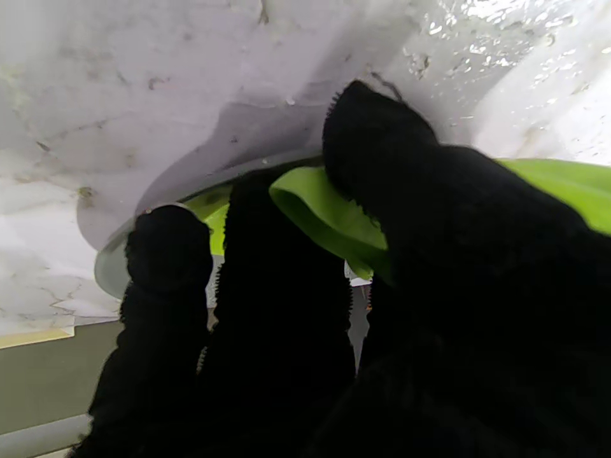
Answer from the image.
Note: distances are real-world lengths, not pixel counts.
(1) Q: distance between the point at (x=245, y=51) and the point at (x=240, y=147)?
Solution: 3.7 centimeters
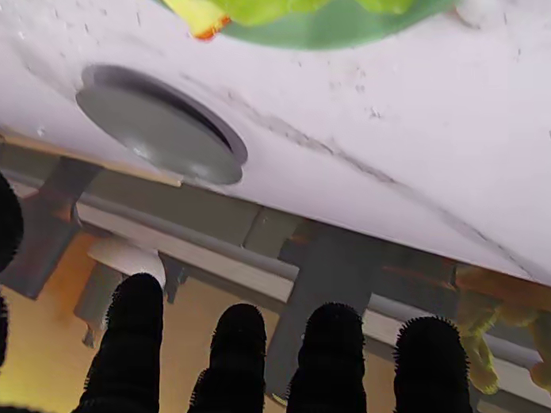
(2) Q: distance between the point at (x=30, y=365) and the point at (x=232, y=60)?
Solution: 59.0 centimeters
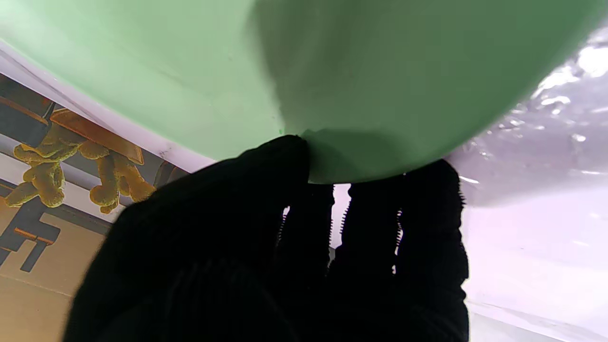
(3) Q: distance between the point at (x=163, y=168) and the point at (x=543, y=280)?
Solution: 39.1 centimeters
